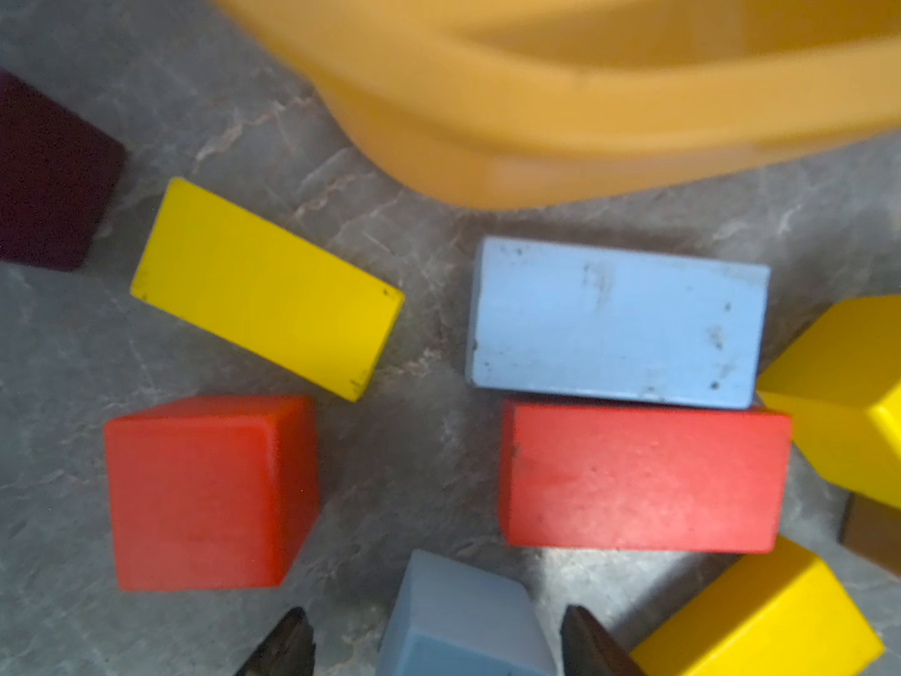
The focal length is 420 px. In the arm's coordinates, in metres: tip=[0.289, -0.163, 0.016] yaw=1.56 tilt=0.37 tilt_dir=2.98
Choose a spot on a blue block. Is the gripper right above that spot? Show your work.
Blue block: at (466, 670)
Where the gripper would land: (436, 615)
Offset right in the image ≈ 0.004 m
Offset up in the image ≈ 0.002 m
Image right, in the arm's axes = (cos(yaw), sin(yaw)) = (cos(1.56), sin(1.56)) = (0.011, 1.000)
Image up, in the arm's axes = (-sin(yaw), cos(yaw)) = (-1.000, 0.011)
Move = offset right × image right + offset up × image up = 0.004 × (0.011, 1.000) + 0.002 × (-1.000, 0.011) = (-0.002, 0.004) m
Target = tip + move = (0.289, -0.163) + (-0.002, 0.004) = (0.287, -0.159) m
Length of the move = √((-0.002)² + 0.004²) = 0.004 m
Lined up (within 0.02 m)? 0.004 < 0.02, so yes
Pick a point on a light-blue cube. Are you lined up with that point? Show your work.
Light-blue cube: at (592, 322)
Where the gripper would land: (436, 615)
Offset right in the image ≈ 0.031 m
Offset up in the image ≈ 0.061 m
Image right, in the arm's axes = (cos(yaw), sin(yaw)) = (cos(1.56), sin(1.56)) = (0.011, 1.000)
Image up, in the arm's axes = (-sin(yaw), cos(yaw)) = (-1.000, 0.011)
Move = offset right × image right + offset up × image up = 0.031 × (0.011, 1.000) + 0.061 × (-1.000, 0.011) = (-0.061, 0.032) m
Target = tip + move = (0.289, -0.163) + (-0.061, 0.032) = (0.228, -0.131) m
Length of the move = √((-0.061)² + 0.032²) = 0.069 m
Lined up (within 0.02 m)? 0.069 ≥ 0.02, so no
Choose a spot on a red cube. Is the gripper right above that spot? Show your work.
Red cube: at (612, 476)
Where the gripper would land: (436, 615)
Offset right in the image ≈ 0.037 m
Offset up in the image ≈ 0.030 m
Image right, in the arm's axes = (cos(yaw), sin(yaw)) = (cos(1.56), sin(1.56)) = (0.011, 1.000)
Image up, in the arm's axes = (-sin(yaw), cos(yaw)) = (-1.000, 0.011)
Move = offset right × image right + offset up × image up = 0.037 × (0.011, 1.000) + 0.030 × (-1.000, 0.011) = (-0.030, 0.037) m
Target = tip + move = (0.289, -0.163) + (-0.030, 0.037) = (0.259, -0.126) m
Length of the move = √((-0.030)² + 0.037²) = 0.048 m
Lined up (within 0.02 m)? 0.048 ≥ 0.02, so no
